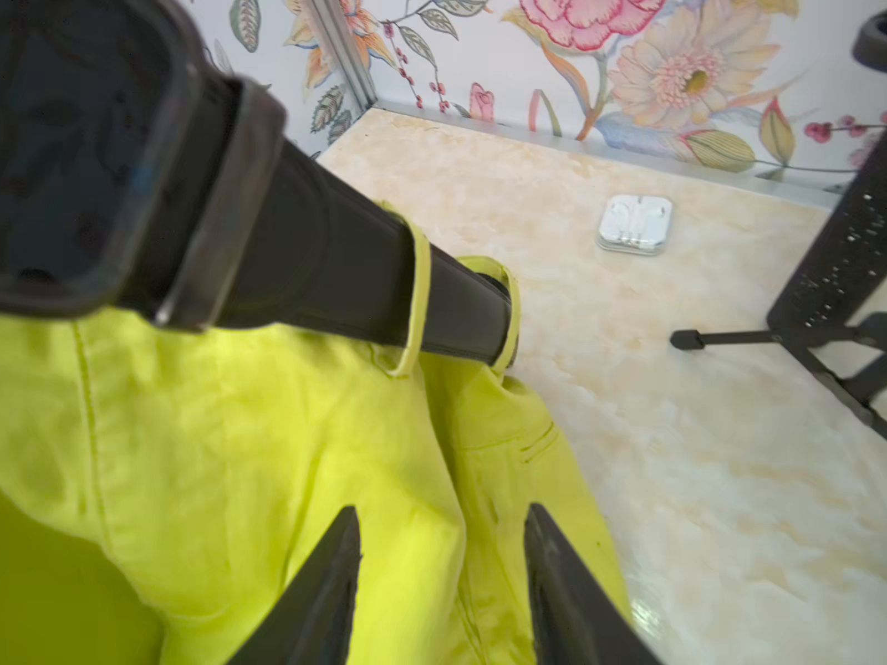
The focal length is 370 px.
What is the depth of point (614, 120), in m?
0.429
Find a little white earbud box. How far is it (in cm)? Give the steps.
Pixel: (635, 225)
Edges: (630, 253), (638, 196)
Apparent span = √((638 − 630)² + (253 − 196)²) = 58 px
True span ≈ 5.7 cm
Depth = focal length × true span / apparent span = 370 × 5.7 / 58 = 36.4 cm
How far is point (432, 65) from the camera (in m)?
0.554
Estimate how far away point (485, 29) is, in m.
0.452
